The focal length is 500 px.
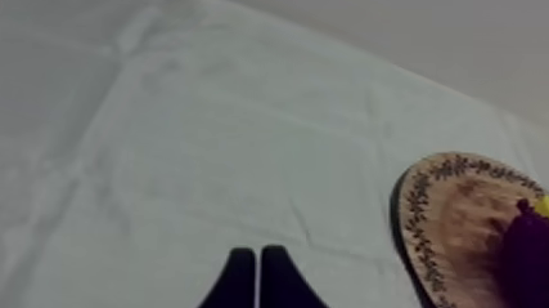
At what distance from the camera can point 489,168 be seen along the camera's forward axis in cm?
56.5

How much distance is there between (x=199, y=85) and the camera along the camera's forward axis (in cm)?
50.6

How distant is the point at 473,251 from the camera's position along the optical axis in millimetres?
441

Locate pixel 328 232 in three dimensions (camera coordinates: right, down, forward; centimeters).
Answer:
(4.5, 6.5, 41.0)

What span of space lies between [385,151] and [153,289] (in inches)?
11.98

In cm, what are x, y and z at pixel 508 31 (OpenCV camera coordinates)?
(34.3, -17.6, 65.2)

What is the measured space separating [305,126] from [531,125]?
0.437 meters

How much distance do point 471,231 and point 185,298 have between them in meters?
0.295

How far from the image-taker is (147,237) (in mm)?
347

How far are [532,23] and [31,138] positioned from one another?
0.663m

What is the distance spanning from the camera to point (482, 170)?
55.7 centimetres

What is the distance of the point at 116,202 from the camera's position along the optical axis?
0.362 metres

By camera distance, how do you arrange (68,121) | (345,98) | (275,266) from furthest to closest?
1. (345,98)
2. (68,121)
3. (275,266)

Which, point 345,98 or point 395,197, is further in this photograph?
point 345,98

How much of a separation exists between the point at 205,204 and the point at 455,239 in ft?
0.776

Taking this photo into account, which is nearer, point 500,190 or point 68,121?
point 68,121

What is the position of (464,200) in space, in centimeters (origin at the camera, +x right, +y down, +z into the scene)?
(20.2, 4.9, 50.0)

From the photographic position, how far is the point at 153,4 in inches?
23.83

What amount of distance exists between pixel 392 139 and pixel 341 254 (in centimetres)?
19.6

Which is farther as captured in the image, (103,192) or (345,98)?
(345,98)

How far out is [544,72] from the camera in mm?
684

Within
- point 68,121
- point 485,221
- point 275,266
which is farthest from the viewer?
point 485,221

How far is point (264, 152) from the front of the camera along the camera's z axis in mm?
461
